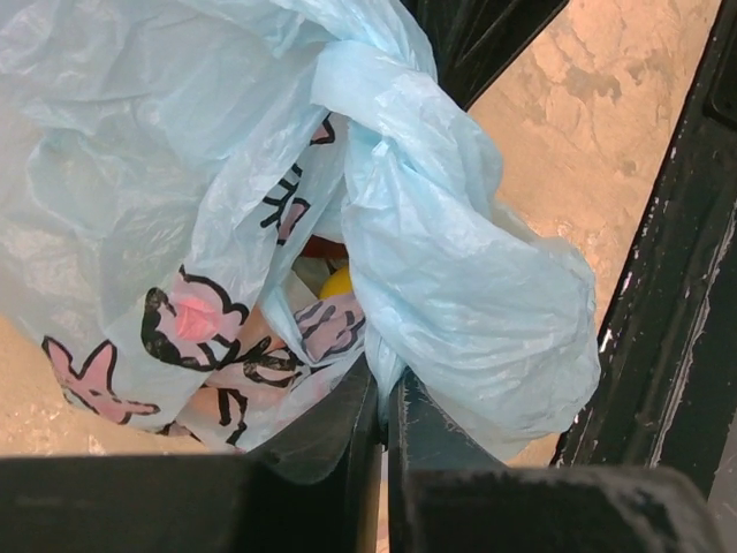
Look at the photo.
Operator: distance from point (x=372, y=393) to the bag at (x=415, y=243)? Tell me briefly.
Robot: From point (x=372, y=393) to the bag at (x=415, y=243) it is 34 mm.
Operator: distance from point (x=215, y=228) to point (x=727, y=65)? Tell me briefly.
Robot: From point (x=215, y=228) to point (x=727, y=65) it is 420 mm.
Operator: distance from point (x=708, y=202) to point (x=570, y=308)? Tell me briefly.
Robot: From point (x=708, y=202) to point (x=570, y=308) it is 323 mm.
